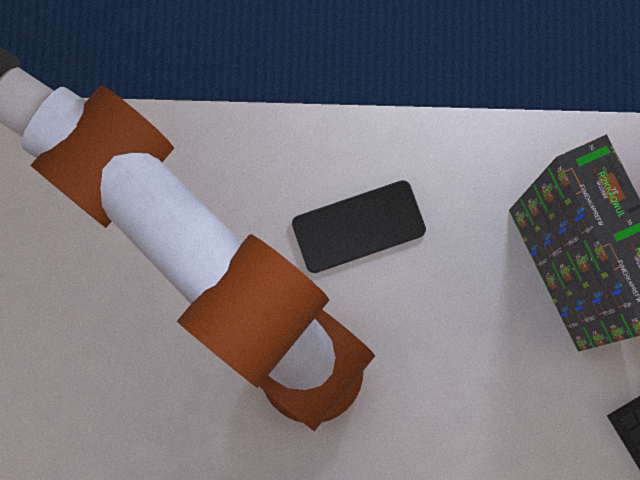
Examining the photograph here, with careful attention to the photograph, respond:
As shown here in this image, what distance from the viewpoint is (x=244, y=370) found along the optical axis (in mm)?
987

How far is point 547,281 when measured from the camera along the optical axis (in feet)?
4.581

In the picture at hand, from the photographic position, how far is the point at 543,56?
219.1 cm

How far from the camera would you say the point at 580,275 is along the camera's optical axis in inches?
48.87

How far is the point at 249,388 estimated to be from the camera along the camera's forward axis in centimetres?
139.8

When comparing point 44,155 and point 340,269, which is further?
point 340,269

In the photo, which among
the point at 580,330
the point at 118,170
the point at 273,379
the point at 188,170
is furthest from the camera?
the point at 188,170

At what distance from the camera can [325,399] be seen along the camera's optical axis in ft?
3.857

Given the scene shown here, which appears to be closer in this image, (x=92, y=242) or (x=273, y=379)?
(x=273, y=379)

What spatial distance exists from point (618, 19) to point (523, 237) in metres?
0.951

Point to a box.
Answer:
(586, 242)

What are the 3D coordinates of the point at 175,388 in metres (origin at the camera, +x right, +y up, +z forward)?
(-0.179, -0.184, 1.398)

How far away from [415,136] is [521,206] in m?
0.175

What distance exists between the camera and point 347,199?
56.15 inches

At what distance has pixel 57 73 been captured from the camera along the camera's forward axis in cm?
218.9

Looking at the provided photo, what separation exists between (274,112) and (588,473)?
0.597 meters

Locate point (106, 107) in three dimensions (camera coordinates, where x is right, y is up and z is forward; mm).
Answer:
(-203, 126, 1073)

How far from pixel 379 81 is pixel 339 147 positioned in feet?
2.521
